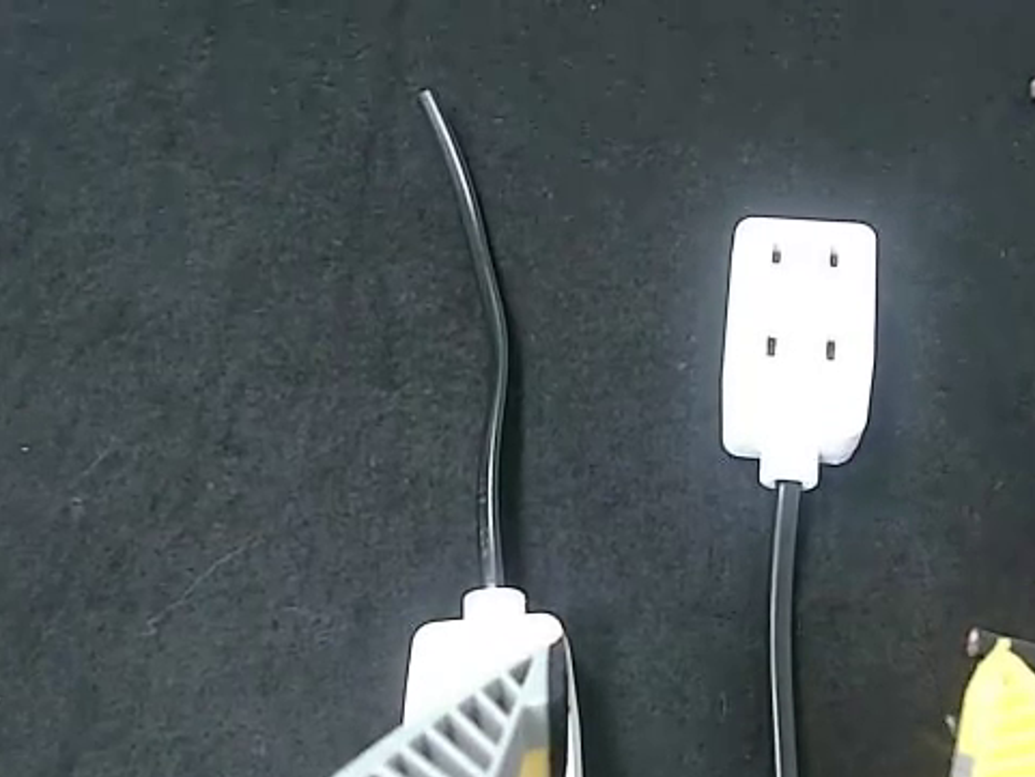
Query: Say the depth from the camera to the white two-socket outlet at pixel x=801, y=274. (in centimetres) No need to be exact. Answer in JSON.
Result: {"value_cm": 20}
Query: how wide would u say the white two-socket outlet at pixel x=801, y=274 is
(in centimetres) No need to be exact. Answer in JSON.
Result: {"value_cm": 3}
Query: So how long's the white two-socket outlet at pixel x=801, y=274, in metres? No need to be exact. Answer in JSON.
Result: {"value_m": 0.05}
